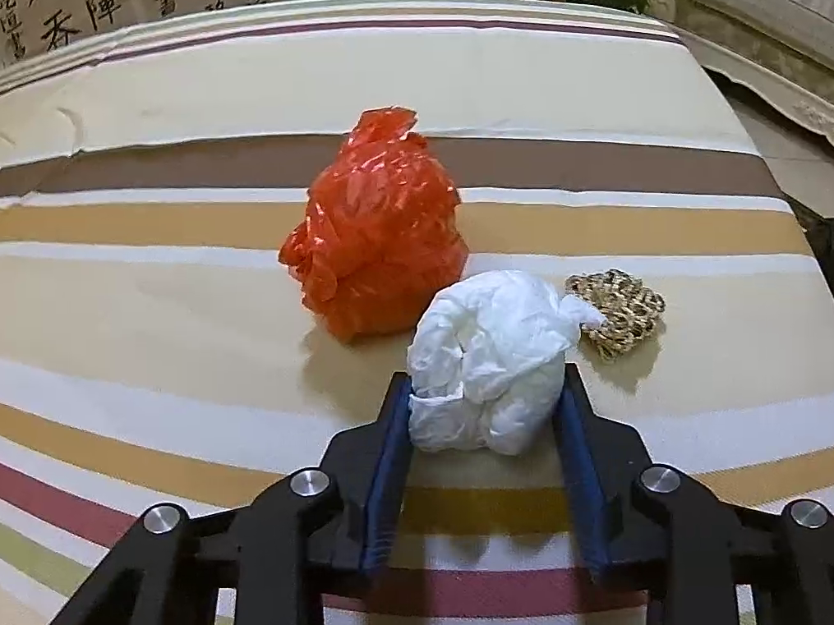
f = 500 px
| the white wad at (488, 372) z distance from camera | 0.10m |
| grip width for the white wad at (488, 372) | 0.03m |
